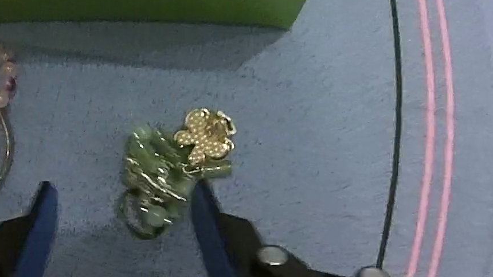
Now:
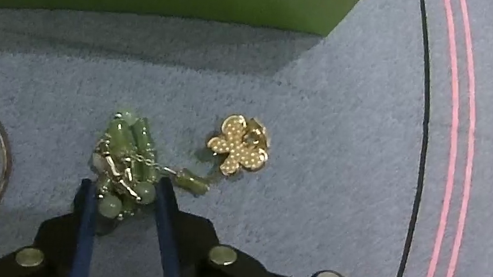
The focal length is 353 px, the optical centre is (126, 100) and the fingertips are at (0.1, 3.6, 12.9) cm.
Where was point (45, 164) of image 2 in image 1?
[30, 163]
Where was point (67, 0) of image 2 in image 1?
[46, 12]
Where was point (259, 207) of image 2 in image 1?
[229, 194]
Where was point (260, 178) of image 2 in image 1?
[228, 167]
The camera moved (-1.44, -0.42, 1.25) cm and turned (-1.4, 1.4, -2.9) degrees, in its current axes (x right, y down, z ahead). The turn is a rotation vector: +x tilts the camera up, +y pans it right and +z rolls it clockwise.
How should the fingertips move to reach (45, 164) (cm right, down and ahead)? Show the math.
Same point in image 1: (30, 163)
Lens distortion: small
Corrected for the turn = (30, 163) rotated by (1.4, -1.4, 2.9) degrees = (18, 149)
Shift in x = 18 - 45 = -27 px
Pixels from centre = 18 - 126 = -108 px
Depth = (focal length * move right - pixels from centre * move ahead) / shift = (353 * (-1.44) - (-108) * 1.25) / (-27) = (-508.32 - (-135)) / (-27) = -373.32 / (-27) = 13.8 cm
Right of the camera ~ -3.3 cm
Down from the camera ~ 2.6 cm
Offset = (right, down, depth) - fingertips = (-3.3, 2.6, 13.8) - (0.1, 3.6, 12.9) = (-3.4, -1.0, 0.9) cm
If I closed now, would that point be between the fingertips? maybe
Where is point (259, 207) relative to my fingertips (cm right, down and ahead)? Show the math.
Same point in image 1: (229, 194)
Lens distortion: too large to triangulate
Estimated depth ~ 12.2 cm
Right of the camera ~ 5.0 cm
Down from the camera ~ 4.0 cm
Offset = (right, down, depth) - fingertips = (5.0, 4.0, 12.2) - (0.1, 3.6, 12.9) = (4.9, 0.4, -0.7) cm
If I closed now, would that point be between the fingertips? maybe
